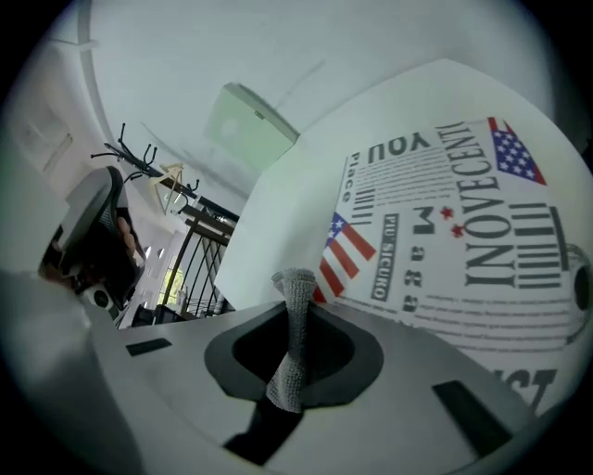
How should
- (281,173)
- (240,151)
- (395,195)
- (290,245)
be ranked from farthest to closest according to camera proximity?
(240,151) > (281,173) > (290,245) > (395,195)

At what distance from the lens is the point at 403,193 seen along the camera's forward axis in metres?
0.088

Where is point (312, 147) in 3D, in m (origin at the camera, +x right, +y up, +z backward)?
(0.039, 0.226, -0.333)

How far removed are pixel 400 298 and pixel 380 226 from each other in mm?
50

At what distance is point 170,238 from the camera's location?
11.246ft

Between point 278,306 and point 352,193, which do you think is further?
point 352,193

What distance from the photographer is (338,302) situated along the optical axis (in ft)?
0.304

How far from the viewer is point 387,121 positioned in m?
0.173

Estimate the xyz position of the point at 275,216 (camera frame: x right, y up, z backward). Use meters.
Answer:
(-0.049, 0.040, -0.311)

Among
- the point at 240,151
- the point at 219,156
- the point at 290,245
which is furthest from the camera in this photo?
the point at 219,156

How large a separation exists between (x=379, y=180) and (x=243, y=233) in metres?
0.412

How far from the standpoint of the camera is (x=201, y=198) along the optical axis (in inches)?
30.22

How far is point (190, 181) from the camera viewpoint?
3.376 ft

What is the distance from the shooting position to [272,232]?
0.946 ft

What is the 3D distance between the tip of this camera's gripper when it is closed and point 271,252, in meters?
0.159

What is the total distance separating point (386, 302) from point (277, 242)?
209 mm

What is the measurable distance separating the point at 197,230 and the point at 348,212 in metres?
3.280

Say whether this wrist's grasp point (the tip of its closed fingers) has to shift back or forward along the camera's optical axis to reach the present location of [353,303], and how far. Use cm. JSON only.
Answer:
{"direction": "back", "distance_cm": 2.2}

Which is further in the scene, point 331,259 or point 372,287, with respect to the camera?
point 331,259

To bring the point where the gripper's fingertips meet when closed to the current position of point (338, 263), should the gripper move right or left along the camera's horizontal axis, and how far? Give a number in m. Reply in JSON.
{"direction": "right", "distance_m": 0.039}

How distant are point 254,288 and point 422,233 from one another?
0.852 ft

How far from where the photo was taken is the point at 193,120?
47.7cm

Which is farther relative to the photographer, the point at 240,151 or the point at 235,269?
the point at 240,151

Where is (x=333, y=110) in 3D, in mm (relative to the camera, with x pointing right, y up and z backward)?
(113, 397, -358)

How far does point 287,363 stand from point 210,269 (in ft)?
12.013

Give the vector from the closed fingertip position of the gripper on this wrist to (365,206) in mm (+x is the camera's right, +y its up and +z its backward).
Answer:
(64, 77, -3)

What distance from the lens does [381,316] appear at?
6.8 cm
